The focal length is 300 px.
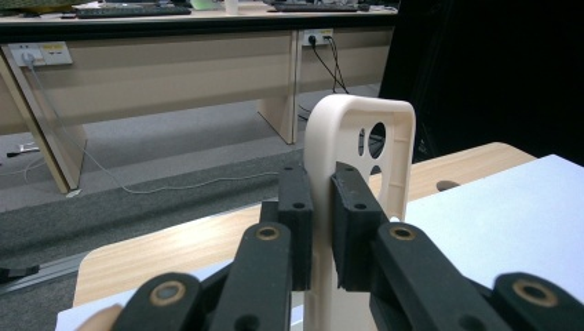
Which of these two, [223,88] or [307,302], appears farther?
[223,88]

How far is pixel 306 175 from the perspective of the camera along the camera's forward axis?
9.9 centimetres

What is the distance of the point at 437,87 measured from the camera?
1346 millimetres

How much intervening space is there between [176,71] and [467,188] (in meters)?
1.289

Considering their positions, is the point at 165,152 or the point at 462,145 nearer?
the point at 462,145

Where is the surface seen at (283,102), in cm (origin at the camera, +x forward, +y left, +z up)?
(177.8, 4.8, 37.3)

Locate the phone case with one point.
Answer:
(358,138)

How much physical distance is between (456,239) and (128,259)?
40.7 cm

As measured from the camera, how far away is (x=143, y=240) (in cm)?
38.1

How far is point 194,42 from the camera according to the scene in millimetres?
1329

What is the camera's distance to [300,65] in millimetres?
1598

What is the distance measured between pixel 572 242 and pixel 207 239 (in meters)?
0.473

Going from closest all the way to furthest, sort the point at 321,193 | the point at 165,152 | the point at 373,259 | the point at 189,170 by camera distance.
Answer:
the point at 373,259 < the point at 321,193 < the point at 189,170 < the point at 165,152

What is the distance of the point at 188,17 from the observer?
1.143 meters

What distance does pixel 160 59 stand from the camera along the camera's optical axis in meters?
1.308

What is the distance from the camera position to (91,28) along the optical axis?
98.6 centimetres

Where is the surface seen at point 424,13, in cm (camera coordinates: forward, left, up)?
(121.5, -54.8, 62.4)

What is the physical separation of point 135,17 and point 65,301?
3.304 ft
